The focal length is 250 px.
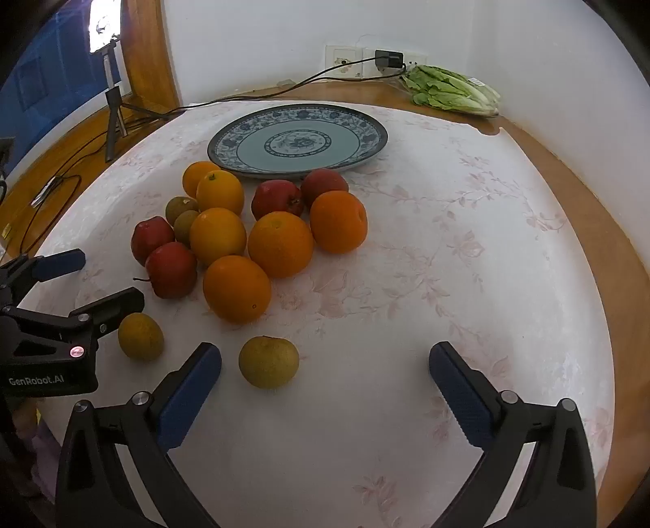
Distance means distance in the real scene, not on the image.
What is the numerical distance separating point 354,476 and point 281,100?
0.485 meters

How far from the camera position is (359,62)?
42.3cm

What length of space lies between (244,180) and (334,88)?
1.223 feet

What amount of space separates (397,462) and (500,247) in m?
0.158

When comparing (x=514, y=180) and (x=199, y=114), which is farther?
(x=199, y=114)

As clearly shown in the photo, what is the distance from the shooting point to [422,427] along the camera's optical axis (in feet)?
0.302

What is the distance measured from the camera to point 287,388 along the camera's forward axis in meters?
0.105

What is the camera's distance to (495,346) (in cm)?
11.2

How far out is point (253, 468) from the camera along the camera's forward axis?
0.269ft

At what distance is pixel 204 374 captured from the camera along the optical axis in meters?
0.088

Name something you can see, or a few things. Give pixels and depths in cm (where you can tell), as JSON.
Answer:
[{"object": "round wooden table", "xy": [601, 227]}, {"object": "floral cloth", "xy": [427, 251], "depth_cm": 15.1}, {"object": "plate", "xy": [297, 139], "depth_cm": 23.1}]

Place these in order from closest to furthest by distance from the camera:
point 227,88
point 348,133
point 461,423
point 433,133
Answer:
point 461,423 → point 348,133 → point 433,133 → point 227,88

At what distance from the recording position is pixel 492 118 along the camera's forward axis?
38.1cm

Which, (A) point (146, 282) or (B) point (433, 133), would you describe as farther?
(B) point (433, 133)

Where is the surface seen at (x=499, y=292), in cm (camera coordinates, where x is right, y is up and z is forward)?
(11.2, -1.2, 13.2)

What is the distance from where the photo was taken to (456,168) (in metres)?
0.210

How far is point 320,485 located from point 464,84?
0.580 metres

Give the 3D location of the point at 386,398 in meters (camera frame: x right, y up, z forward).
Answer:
(0.028, -0.057, 0.102)
